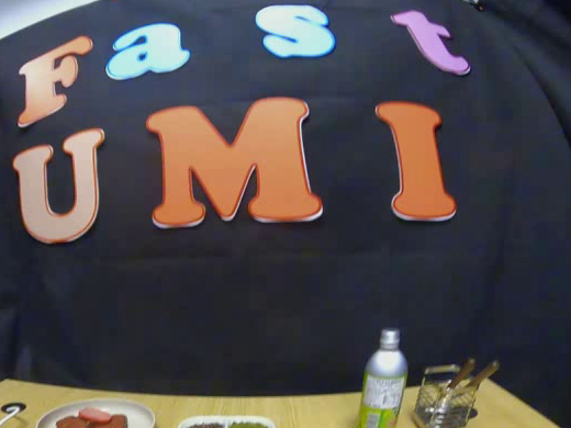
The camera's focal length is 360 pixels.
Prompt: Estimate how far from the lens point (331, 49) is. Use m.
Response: 0.794 m

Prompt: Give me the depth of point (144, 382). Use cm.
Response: 71.7 cm

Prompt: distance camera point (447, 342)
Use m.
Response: 0.686 m

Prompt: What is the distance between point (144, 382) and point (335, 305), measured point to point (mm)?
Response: 499 mm

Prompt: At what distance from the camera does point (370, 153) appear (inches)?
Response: 29.5 in

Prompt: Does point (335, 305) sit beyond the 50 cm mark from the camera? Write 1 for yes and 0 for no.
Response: 1

